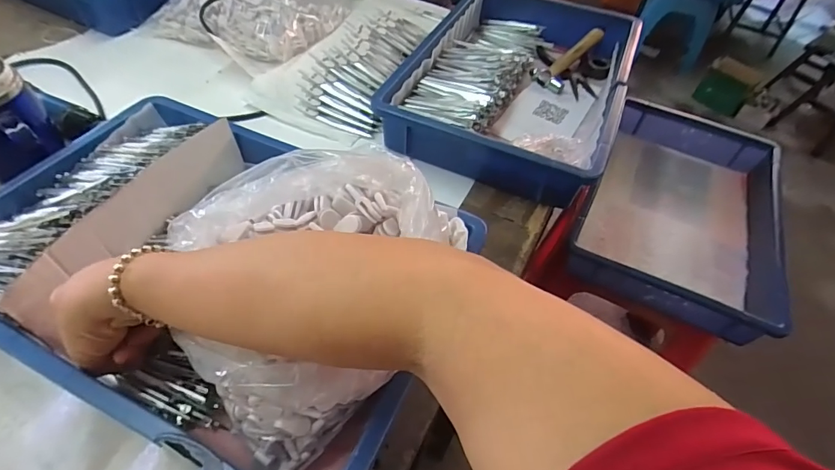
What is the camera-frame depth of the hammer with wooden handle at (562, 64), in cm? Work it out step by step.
Edge pixels: (532, 79), (604, 31)
Physical size parallel to the image plane ≈ 14.5 cm
Size in the image = √((604 − 532)² + (79 − 31)²) = 87 px
Focal length ≈ 440 px
Depth = focal length × physical size ÷ size in the image = 440 × 14.5 ÷ 87 = 73.3 cm
